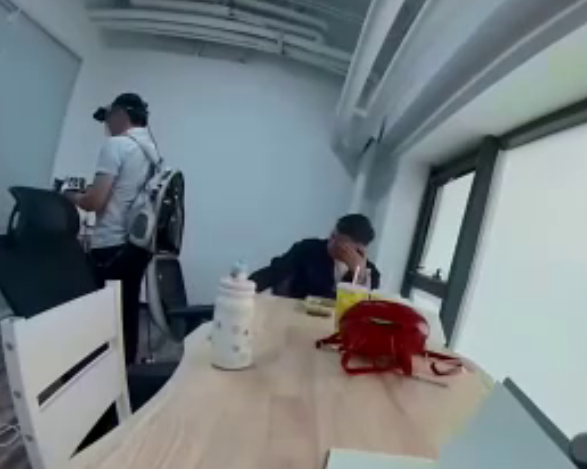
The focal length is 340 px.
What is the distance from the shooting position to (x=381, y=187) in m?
3.061

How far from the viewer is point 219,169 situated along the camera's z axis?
3778mm

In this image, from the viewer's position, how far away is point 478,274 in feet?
5.345

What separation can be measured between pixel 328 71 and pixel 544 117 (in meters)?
2.881

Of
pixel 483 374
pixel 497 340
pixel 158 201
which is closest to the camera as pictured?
pixel 483 374

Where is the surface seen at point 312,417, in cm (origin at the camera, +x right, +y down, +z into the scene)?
(1.4, 27.2, 48.6)

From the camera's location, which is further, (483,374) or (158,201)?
(158,201)

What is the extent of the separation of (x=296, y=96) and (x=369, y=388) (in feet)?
11.808

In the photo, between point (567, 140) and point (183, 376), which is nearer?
point (183, 376)

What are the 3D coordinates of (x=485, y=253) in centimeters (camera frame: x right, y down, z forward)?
(97.0, 6.0, 160.9)

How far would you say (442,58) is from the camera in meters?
1.644

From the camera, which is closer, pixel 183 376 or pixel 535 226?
pixel 183 376

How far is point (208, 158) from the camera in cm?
378.8

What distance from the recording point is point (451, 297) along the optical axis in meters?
1.699

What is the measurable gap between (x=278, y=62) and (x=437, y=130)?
2.449 meters

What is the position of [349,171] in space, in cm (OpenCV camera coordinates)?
(55.2, -66.3, 373.7)

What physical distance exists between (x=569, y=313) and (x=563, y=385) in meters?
0.263

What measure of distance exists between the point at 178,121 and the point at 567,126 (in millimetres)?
3539

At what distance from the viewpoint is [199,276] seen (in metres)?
3.751

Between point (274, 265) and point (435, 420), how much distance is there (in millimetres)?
1449

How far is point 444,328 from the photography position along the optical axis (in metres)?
1.701

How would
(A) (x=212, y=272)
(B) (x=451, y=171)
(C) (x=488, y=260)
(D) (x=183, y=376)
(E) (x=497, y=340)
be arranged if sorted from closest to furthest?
(D) (x=183, y=376)
(E) (x=497, y=340)
(C) (x=488, y=260)
(B) (x=451, y=171)
(A) (x=212, y=272)

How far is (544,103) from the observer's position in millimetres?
1155
